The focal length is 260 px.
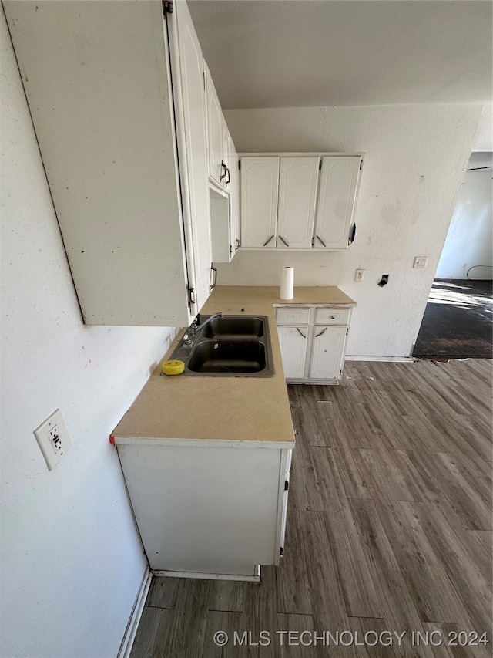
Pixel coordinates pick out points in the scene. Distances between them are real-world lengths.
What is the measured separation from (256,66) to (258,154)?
23.2 inches

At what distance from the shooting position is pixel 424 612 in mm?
1146

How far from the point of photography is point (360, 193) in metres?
2.50

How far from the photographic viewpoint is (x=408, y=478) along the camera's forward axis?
5.64ft

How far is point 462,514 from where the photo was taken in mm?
1515

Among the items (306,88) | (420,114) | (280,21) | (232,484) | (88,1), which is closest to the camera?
(88,1)

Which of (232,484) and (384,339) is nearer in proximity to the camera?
(232,484)

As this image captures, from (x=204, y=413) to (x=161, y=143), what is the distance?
0.88 m

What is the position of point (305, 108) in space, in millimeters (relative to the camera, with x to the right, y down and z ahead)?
(505, -1887, 2262)

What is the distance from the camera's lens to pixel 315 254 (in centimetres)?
268

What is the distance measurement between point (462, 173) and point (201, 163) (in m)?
2.74

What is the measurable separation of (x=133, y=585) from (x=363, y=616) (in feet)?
3.23

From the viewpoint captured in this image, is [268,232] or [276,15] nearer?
[276,15]

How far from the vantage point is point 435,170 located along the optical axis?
7.89 feet

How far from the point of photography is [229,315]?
2.03 meters

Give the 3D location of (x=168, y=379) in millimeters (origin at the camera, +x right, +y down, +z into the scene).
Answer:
(-372, 242, 1256)

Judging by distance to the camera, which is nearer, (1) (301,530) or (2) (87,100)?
(2) (87,100)

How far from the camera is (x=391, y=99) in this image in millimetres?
2102

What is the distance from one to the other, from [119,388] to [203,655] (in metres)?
1.09

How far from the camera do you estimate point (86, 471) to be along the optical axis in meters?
0.80

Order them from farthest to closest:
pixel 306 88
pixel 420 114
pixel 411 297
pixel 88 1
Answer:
1. pixel 411 297
2. pixel 420 114
3. pixel 306 88
4. pixel 88 1

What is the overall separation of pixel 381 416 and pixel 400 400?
1.09 feet

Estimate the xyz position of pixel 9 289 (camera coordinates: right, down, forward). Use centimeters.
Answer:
(-49, -8, 55)
